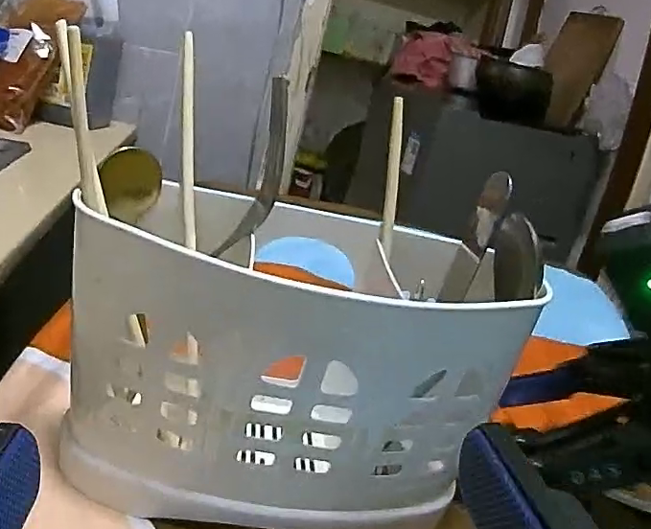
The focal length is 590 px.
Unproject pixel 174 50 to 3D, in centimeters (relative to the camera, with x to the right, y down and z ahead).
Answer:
(-22.1, -32.5, 82.6)

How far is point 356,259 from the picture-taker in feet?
0.87

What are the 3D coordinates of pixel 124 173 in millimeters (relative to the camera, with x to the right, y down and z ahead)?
(-76, -35, 214)

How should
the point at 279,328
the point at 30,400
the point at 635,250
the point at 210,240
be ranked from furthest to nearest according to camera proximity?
the point at 30,400 > the point at 210,240 > the point at 635,250 > the point at 279,328

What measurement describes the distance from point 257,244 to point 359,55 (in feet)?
6.43

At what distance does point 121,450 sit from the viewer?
8.69 inches

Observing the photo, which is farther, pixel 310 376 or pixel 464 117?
pixel 464 117

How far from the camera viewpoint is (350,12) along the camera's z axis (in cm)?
206.4

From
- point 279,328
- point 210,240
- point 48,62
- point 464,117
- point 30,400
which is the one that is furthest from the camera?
point 464,117

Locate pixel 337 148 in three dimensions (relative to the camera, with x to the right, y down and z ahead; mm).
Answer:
(45, -381, 1916)

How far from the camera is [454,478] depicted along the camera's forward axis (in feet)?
0.87

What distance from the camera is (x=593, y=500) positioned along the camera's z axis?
30.5cm

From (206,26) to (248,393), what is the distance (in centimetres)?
74.9

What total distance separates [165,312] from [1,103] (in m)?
0.64

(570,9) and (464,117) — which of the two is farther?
(570,9)

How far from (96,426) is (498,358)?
16.4cm

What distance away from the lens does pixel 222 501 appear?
0.23 meters

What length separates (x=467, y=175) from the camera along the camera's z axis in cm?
134.7

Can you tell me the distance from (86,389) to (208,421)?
0.05 m

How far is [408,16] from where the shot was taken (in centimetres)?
208.9

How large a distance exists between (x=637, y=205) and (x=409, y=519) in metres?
1.01

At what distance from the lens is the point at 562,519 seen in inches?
3.32

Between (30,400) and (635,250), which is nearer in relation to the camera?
(635,250)
